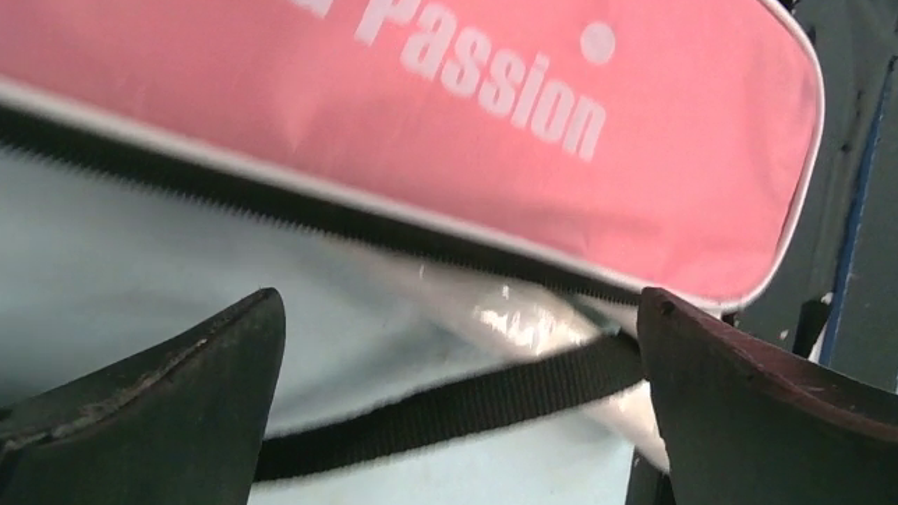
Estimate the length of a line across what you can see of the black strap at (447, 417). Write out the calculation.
Real size ~ 1.6 cm
Edge pixels: (438, 385), (454, 438)
Size in the image = sqrt((454 - 438)**2 + (438 - 385)**2) = 55 px
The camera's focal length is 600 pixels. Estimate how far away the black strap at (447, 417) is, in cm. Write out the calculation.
Distance = focal length * real size / size in the image = 600 * 1.6 / 55 = 17.5 cm
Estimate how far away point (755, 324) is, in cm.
25.1
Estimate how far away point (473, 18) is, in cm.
13.6
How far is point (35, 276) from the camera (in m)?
0.144
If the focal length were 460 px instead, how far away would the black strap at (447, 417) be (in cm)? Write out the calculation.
Distance = focal length * real size / size in the image = 460 * 1.6 / 55 = 13.4 cm
